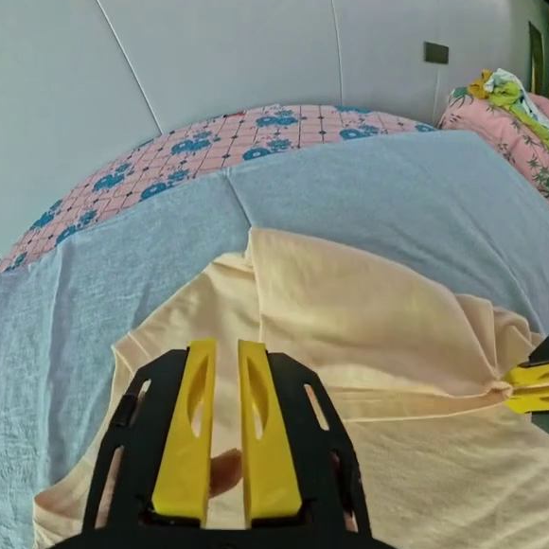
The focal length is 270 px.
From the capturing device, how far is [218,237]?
1.173ft

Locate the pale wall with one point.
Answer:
(51,28)

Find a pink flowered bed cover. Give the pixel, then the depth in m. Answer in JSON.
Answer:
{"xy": [147, 170], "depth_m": 0.528}

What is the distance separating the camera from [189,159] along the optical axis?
0.525m

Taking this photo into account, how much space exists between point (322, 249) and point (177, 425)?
0.254 meters

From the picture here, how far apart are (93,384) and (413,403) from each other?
0.341 m

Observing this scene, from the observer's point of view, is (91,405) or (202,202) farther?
(202,202)

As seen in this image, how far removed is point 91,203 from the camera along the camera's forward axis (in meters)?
0.490

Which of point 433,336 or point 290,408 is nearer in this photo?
point 290,408

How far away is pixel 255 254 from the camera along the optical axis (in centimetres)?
30.1

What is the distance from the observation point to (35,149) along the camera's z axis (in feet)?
1.536

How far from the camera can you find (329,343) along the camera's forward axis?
24.8 cm

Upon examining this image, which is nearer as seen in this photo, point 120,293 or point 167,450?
point 167,450

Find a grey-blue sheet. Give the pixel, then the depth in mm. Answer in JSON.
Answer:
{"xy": [80, 303], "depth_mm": 316}

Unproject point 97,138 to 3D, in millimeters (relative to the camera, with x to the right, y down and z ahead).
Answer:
(-419, -380, 560)

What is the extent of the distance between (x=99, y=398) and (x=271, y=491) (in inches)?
10.67

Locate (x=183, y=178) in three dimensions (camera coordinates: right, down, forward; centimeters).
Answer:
(-16.1, -18.7, 47.7)

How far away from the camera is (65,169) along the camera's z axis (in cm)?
55.2

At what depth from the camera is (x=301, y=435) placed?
70 mm

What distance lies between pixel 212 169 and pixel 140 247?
0.685 ft
